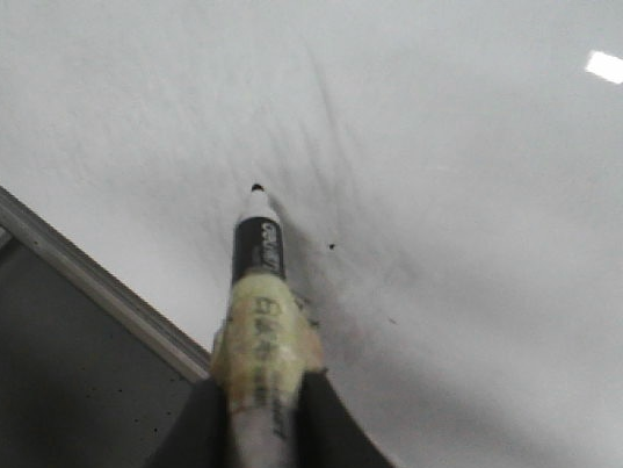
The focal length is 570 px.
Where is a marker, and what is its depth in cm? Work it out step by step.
Location: (266, 347)
Opposite edges: (211, 371), (305, 371)
Apparent span = 305 - 211 = 94 px
True span ~ 2.0 cm
Depth = focal length * true span / apparent span = 570 * 2.0 / 94 = 12.1 cm
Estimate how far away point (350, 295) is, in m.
0.198
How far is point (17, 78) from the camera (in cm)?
25.5
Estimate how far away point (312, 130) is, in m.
0.185
